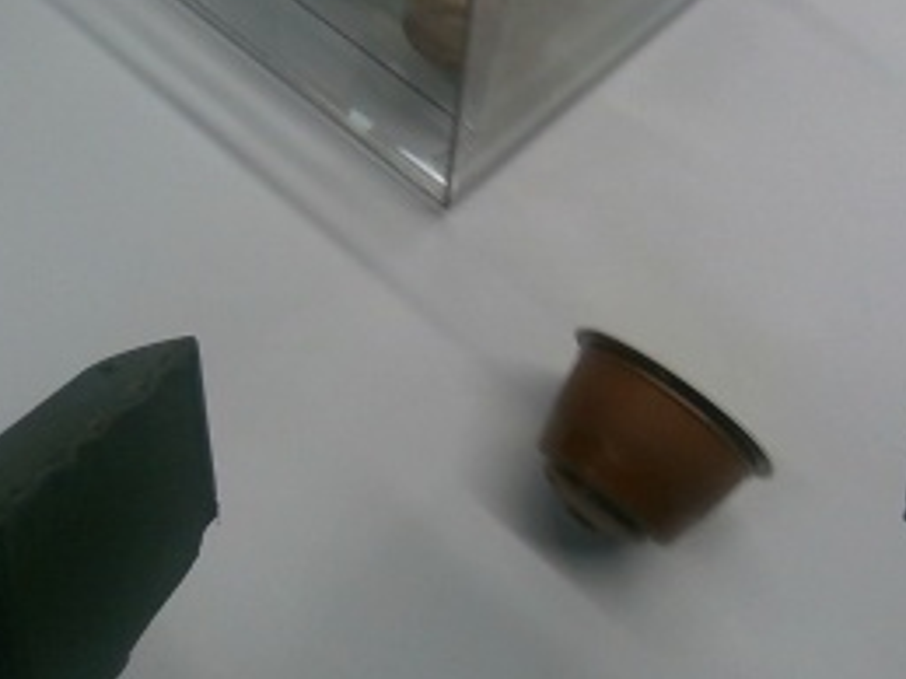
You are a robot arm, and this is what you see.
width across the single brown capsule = 4.0 cm
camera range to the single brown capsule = 15.5 cm
